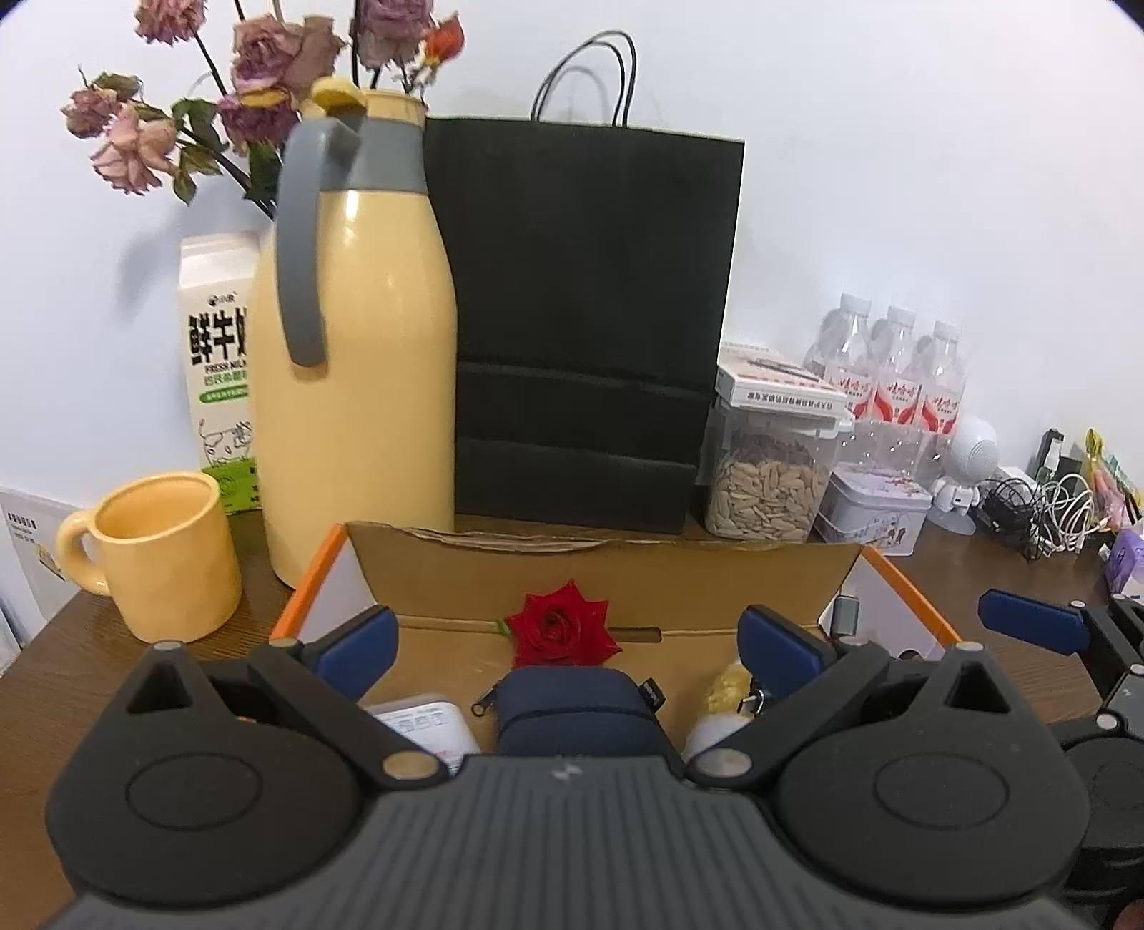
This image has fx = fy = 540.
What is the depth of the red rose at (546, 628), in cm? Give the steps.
Actual size ≈ 5.3 cm
Edge pixels: (510, 635), (605, 619)
Apparent size = √((605 − 510)² + (635 − 619)²) = 96 px
Distance = focal length × actual size ÷ apparent size = 540 × 5.3 ÷ 96 = 29.8 cm
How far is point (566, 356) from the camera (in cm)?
40.9
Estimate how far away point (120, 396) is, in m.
0.531
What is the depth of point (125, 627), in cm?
25.1
